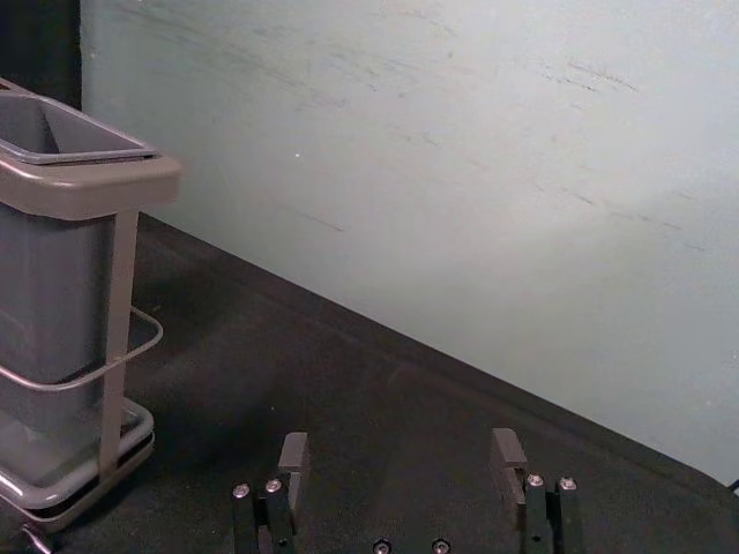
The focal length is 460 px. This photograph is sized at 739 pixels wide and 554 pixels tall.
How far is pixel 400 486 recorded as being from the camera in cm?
28.4

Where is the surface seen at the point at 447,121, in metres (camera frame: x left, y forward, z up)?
(-0.110, 0.637, 0.220)

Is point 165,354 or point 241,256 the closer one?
point 165,354

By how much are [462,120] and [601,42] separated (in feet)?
0.61

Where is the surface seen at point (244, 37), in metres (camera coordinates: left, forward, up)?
(0.188, 0.682, 0.365)

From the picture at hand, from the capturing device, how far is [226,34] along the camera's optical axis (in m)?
0.69

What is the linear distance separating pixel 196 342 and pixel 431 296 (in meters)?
0.46

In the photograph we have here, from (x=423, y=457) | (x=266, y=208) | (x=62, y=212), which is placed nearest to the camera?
(x=62, y=212)

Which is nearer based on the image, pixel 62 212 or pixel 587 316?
pixel 62 212

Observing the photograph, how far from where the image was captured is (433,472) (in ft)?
0.99

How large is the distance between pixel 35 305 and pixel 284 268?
25.37 inches

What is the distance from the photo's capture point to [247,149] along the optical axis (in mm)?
745

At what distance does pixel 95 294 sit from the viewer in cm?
17.3

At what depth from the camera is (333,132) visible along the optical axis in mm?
692

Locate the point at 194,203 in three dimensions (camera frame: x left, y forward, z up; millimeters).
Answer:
(313, 814, 134)

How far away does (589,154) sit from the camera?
0.60 meters

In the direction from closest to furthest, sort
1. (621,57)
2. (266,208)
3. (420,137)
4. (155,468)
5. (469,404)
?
(155,468) → (469,404) → (621,57) → (420,137) → (266,208)

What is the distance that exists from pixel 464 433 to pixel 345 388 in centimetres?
9.5

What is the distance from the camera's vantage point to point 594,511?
1.032 feet

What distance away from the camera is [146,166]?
16.2 centimetres

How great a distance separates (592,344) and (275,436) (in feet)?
1.84

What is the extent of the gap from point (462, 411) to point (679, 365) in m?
0.48
